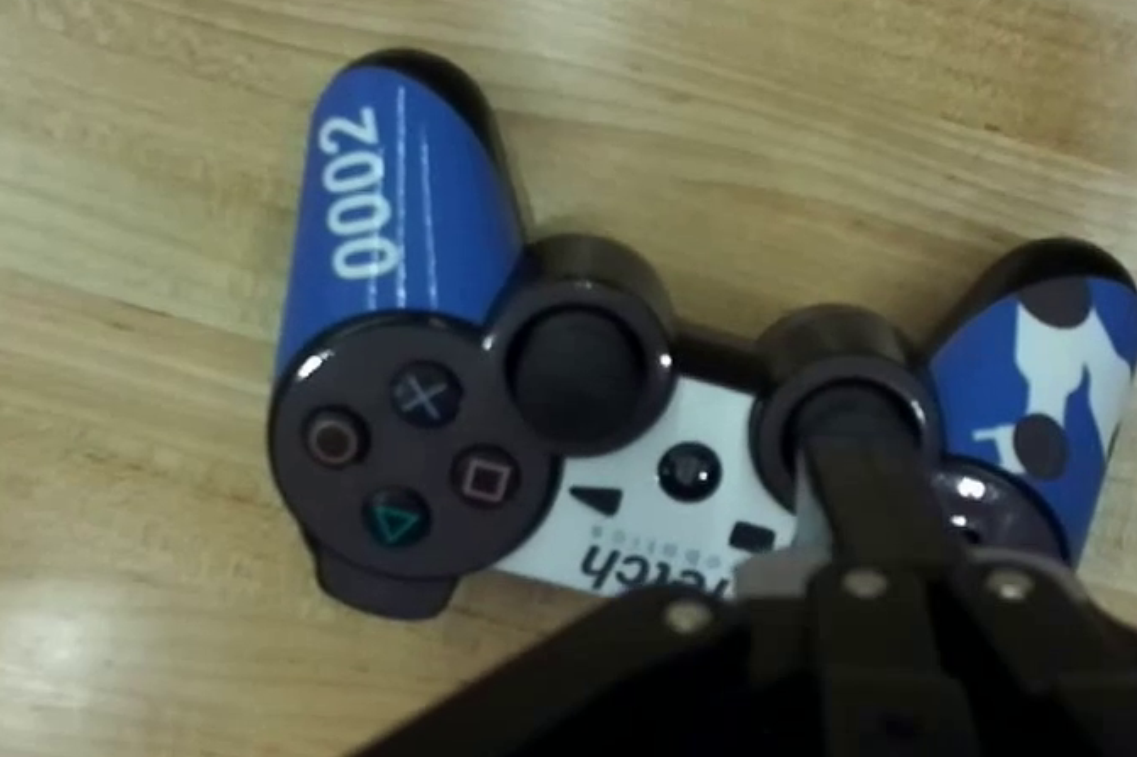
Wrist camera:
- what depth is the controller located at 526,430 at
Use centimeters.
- ~20.2 cm
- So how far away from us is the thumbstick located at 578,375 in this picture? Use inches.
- ~7.8 in
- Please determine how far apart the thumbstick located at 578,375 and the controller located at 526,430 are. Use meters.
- ~0.013 m
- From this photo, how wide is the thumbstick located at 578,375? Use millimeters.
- ~21 mm
